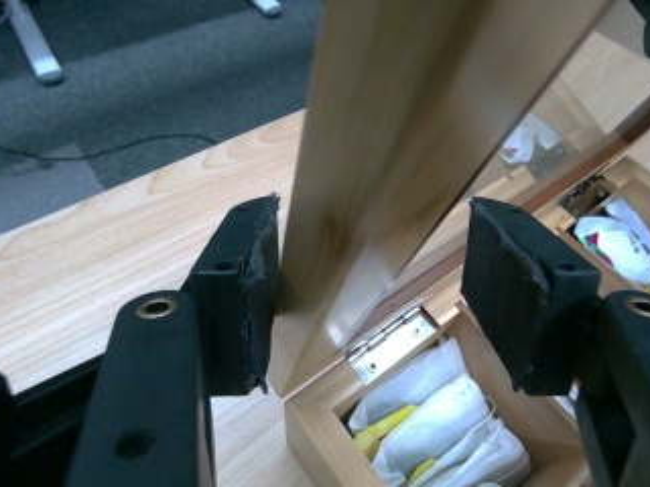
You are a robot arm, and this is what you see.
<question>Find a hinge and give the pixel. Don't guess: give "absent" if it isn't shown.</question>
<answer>(391, 339)</answer>
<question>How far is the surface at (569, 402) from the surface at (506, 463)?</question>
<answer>3.4 cm.</answer>
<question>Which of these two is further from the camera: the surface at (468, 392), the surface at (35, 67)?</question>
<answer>The surface at (35, 67).</answer>
